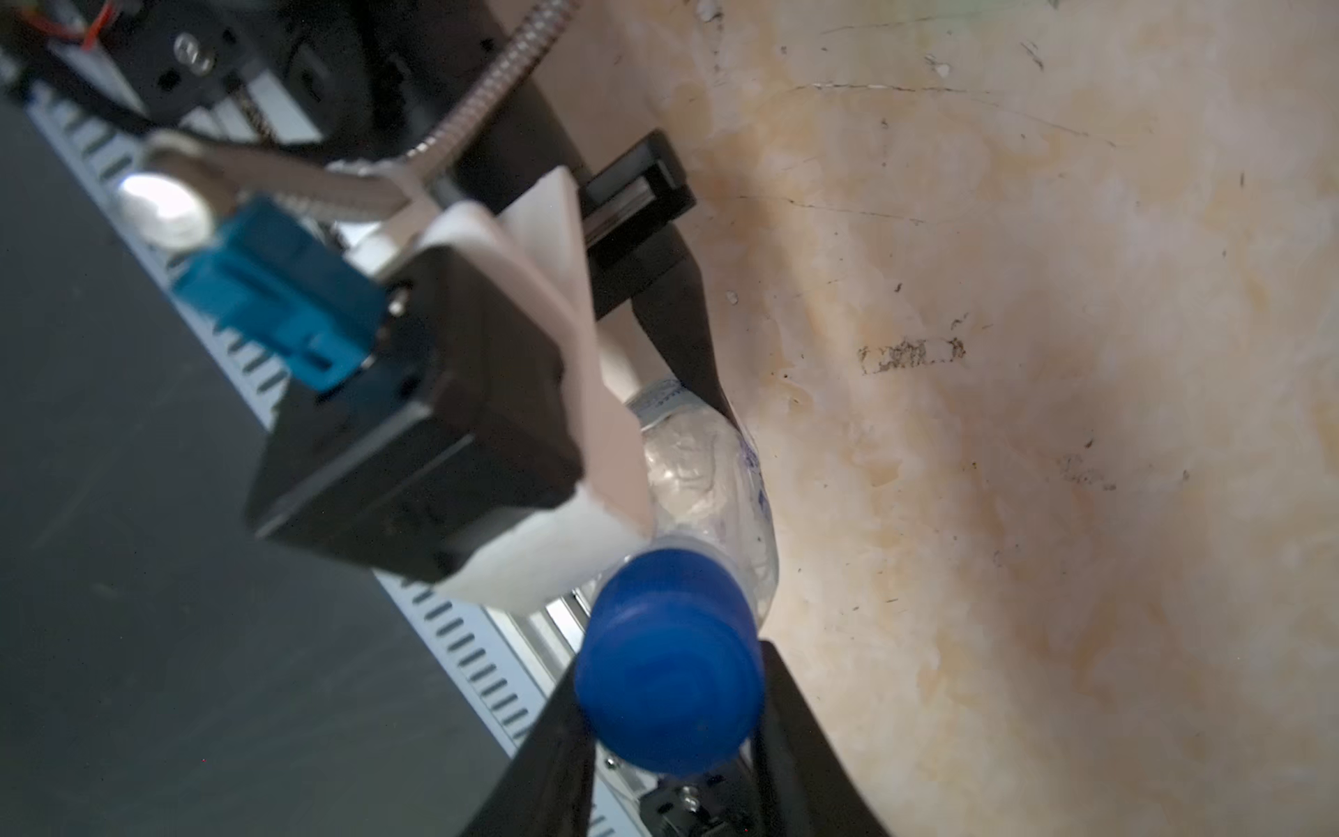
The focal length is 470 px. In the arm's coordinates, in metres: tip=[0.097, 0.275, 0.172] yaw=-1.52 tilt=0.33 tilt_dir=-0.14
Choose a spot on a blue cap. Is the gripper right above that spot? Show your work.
Blue cap: at (671, 667)
Where the gripper would land: (657, 467)
Error right in the picture ≈ -0.003 m
Error up in the picture ≈ 0.017 m, after correcting for the viewing angle (in raw pixels, the point is below the landing spot)
Picture right, in the arm's axes = (cos(yaw), sin(yaw)) = (cos(-1.52), sin(-1.52)) = (0.051, -0.999)
Picture up, in the arm's axes = (-sin(yaw), cos(yaw)) = (0.999, 0.051)
Move = error right * picture right + error up * picture up = -0.003 * (0.051, -0.999) + 0.017 * (0.999, 0.051) = (0.017, 0.004) m
Target = tip + move = (0.097, 0.275) + (0.017, 0.004) = (0.114, 0.279) m
Distance to move = sqrt(0.017^2 + 0.004^2) = 0.017 m
Lined up (within 0.02 m)? 0.017 < 0.02, so yes
